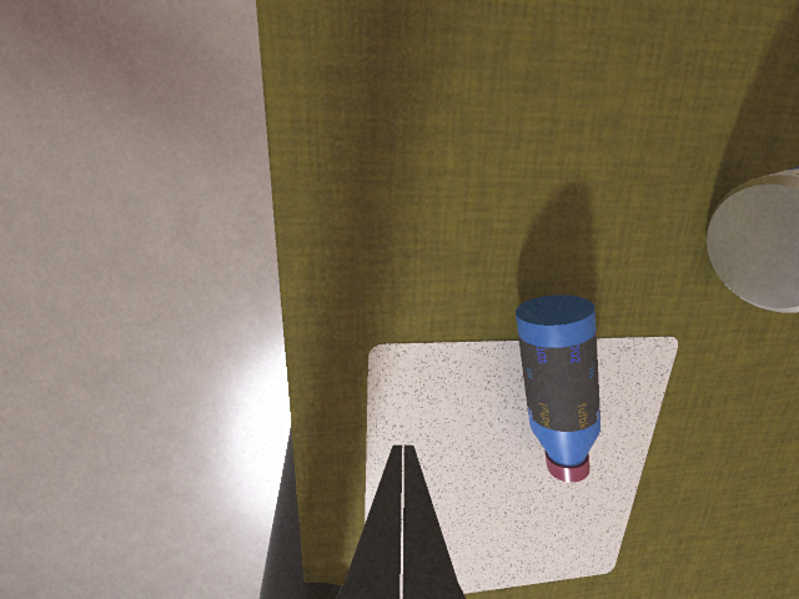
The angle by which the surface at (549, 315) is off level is 90 deg.
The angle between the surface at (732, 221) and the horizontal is 90 deg.
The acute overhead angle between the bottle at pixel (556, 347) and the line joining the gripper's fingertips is 77 deg.
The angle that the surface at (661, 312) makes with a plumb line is 90 deg.
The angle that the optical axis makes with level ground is 70 deg.
